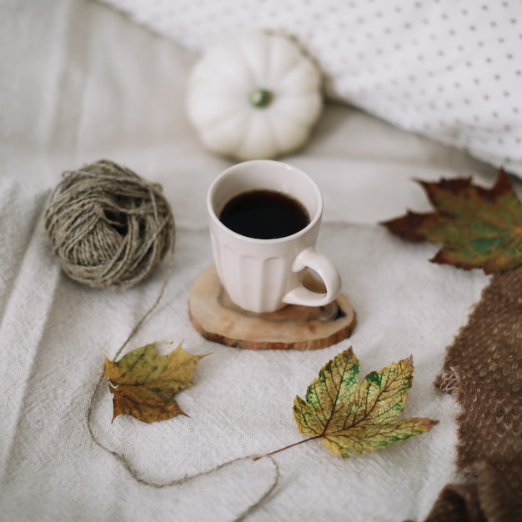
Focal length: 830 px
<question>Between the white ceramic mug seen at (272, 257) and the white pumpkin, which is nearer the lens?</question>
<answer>The white ceramic mug</answer>
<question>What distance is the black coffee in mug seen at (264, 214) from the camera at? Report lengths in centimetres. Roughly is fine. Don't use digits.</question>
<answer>Fifty-eight centimetres</answer>
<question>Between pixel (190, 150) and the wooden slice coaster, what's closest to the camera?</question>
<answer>The wooden slice coaster</answer>
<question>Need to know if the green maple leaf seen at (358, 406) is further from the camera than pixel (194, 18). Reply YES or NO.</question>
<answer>NO</answer>
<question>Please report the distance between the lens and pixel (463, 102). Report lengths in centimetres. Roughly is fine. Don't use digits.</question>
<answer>Sixty-six centimetres</answer>
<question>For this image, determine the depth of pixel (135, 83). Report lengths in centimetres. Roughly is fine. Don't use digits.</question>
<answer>Seventy-three centimetres</answer>
